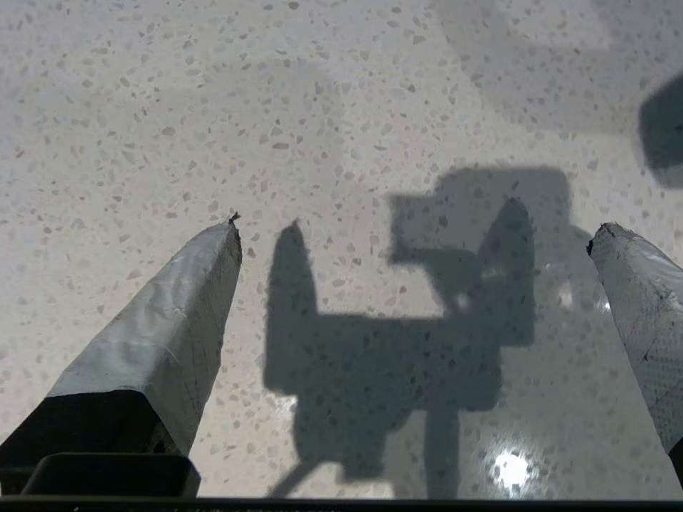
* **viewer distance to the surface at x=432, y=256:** 17 centimeters
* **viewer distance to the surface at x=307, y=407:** 17 centimeters
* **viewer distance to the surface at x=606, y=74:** 17 centimeters
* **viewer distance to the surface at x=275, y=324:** 17 centimeters
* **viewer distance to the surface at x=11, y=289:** 18 centimeters
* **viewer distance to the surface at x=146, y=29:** 19 centimeters
